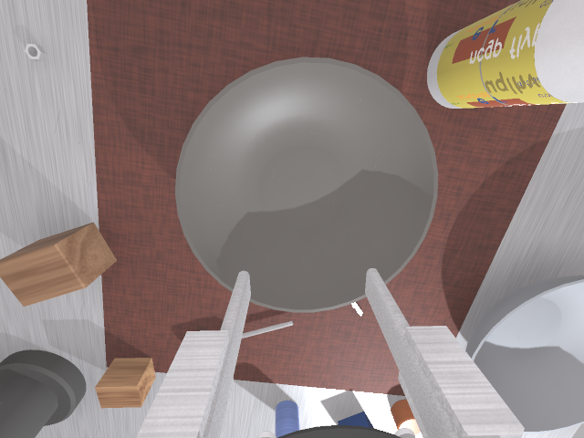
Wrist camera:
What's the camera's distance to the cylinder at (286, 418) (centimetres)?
31.3 cm
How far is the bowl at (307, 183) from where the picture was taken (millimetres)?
241 mm
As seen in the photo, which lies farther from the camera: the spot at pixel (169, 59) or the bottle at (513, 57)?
The spot at pixel (169, 59)
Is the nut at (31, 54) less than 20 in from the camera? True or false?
True
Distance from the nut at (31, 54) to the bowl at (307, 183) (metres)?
0.223 m
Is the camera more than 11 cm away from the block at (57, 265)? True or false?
True
